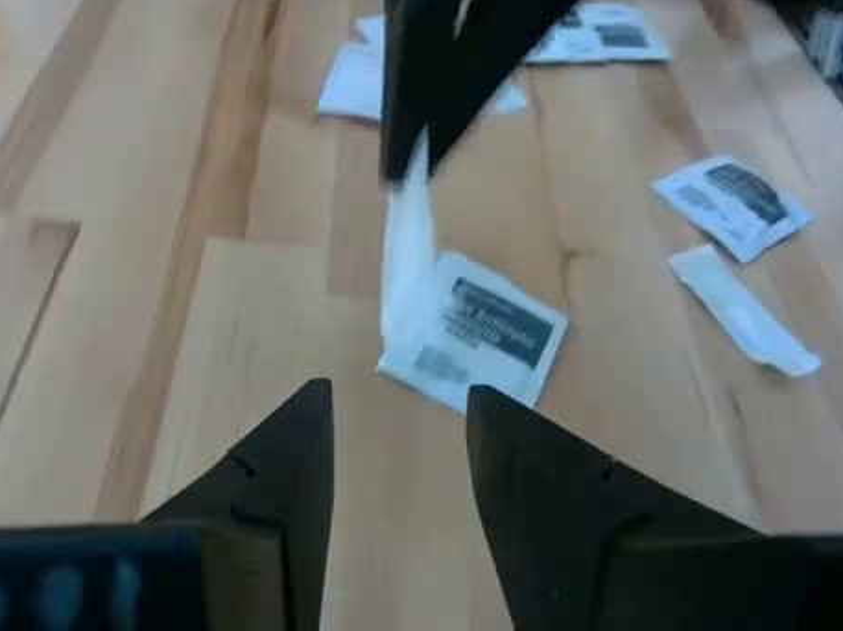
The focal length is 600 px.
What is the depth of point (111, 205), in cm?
21.6
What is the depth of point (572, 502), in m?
0.07
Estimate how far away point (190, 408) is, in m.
0.17
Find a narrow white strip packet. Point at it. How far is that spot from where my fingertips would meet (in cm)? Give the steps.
Where the fingertips would meet: pixel (409, 408), depth ≈ 11.0 cm
Narrow white strip packet: pixel (764, 342), depth ≈ 21.6 cm
Ahead = object depth − fingertip depth = 21.6 − 11.0 = 10.6 cm
Right of the fingertips ≈ 14.0 cm
Down from the fingertips ≈ -0.5 cm
Straight-line distance = √(ahead² + right² + down²) = √(10.6² + 14.0² + (-0.5)²) = 17.6 cm
